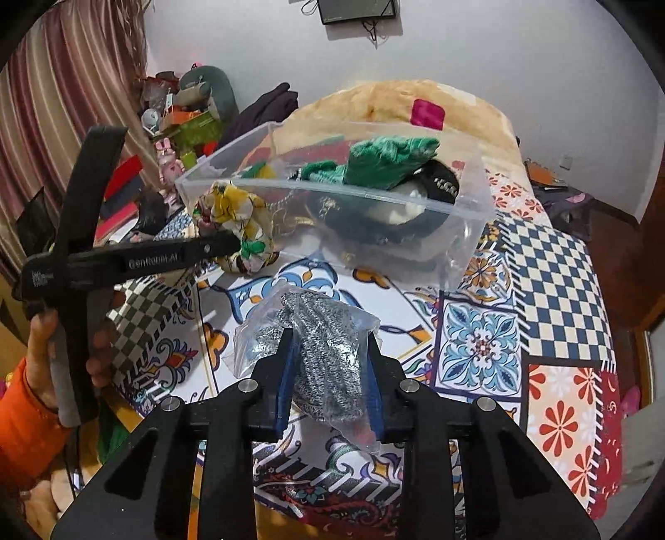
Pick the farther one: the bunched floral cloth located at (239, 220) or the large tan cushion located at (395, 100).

The large tan cushion

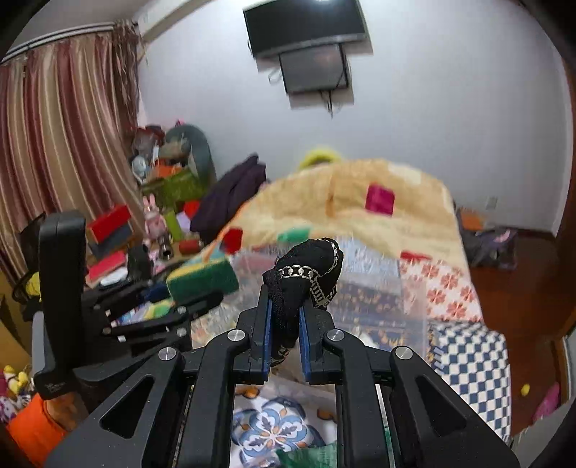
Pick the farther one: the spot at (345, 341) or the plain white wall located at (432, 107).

The plain white wall located at (432, 107)

